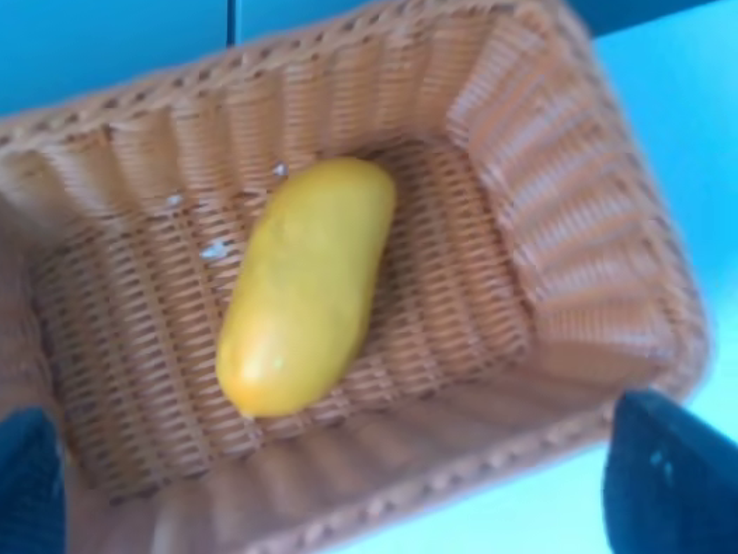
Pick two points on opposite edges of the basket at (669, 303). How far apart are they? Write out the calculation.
Real size: about 18.4 cm
Edge pixels: (216, 56), (363, 529)
Apparent size = sqrt((363 - 216)^2 + (529 - 56)^2) = 495 px
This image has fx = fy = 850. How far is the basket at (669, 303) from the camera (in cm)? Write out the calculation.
Distance from the camera = focal length * real size / apparent size = 850 * 18.4 / 495 = 31.6 cm
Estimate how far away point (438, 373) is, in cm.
40.2
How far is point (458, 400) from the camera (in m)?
0.38
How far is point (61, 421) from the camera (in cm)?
37.3
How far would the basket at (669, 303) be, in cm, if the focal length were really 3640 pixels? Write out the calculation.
Distance from the camera = focal length * real size / apparent size = 3640 * 18.4 / 495 = 135.3 cm
